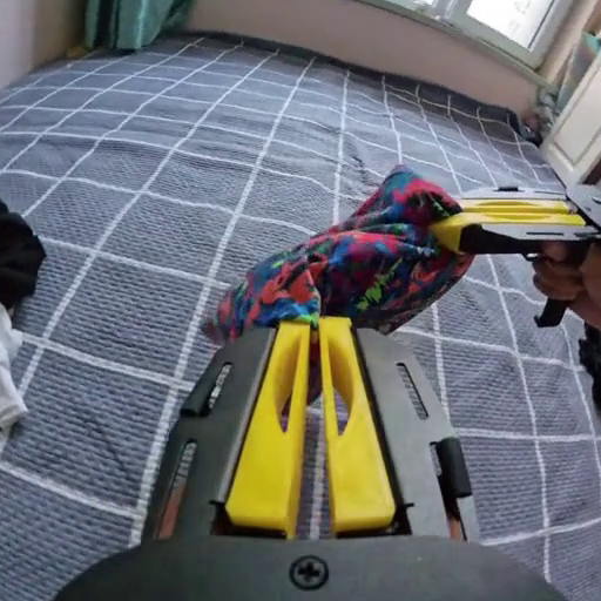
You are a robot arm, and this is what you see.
[request] How far does the bed at [240, 134] lie from the point of view of this shot? Round it.
[reply] It's about 69 cm away.
[request] How far off is pixel [176, 196] from whoever took this picture? Round it.
[reply] I'd say 52 cm.
[request] Give me the depth of pixel [184, 278]. Round it.
[reply] 42 cm, roughly.
[request] Which is nearest the camera out of pixel [513, 369] and pixel [479, 39]?
[reply] That's pixel [513, 369].
[request] What's the camera depth reading for pixel [545, 438]? Round it.
[reply] I'd estimate 40 cm.
[request] how far away is pixel [441, 81] from the camera in this shot
Round it.
[reply] 125 cm or so.
[request] If I'm looking through this camera, how far away is pixel [551, 400]? Round it.
[reply] It's about 44 cm away.
